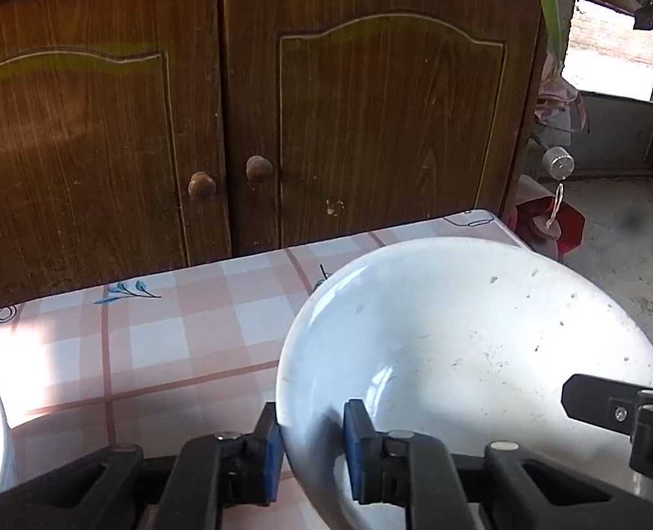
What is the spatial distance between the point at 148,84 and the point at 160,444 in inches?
12.68

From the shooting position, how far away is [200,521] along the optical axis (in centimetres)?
6.4

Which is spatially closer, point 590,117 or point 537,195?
point 537,195

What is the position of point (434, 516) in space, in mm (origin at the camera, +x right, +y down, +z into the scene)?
(17, 39, 65)

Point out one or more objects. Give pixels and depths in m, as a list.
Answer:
- brown wooden cabinet (203, 111): 0.426 m
- big white plate (471, 353): 0.193 m

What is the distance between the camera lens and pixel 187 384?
0.813 ft

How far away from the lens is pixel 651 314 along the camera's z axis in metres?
1.000

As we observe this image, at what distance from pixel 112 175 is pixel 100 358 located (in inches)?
9.36

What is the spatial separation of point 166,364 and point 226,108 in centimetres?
27.7

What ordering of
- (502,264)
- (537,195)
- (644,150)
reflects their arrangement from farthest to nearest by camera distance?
(644,150) > (537,195) > (502,264)

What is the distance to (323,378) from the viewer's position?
0.162m

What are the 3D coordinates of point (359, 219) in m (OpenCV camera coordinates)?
(0.039, -0.055, 0.566)

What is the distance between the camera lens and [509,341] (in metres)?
0.190

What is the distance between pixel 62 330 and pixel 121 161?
212 mm

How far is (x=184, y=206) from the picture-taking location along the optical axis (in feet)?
1.555

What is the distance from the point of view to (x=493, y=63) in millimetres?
497

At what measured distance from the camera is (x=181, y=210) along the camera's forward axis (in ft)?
1.564

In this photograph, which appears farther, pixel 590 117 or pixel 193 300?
pixel 590 117
